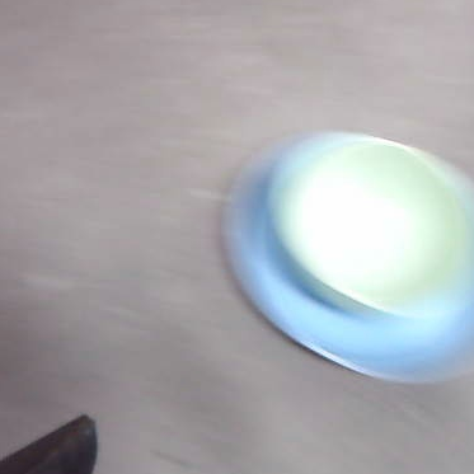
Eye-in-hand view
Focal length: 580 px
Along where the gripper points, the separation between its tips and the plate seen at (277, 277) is 11 in.
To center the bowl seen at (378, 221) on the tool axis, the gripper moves 2 in to the right and 1 in down.
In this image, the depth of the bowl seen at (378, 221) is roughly 16 in.
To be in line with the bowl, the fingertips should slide 2 in to the right.
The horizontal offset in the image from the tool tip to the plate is 1 in to the left.
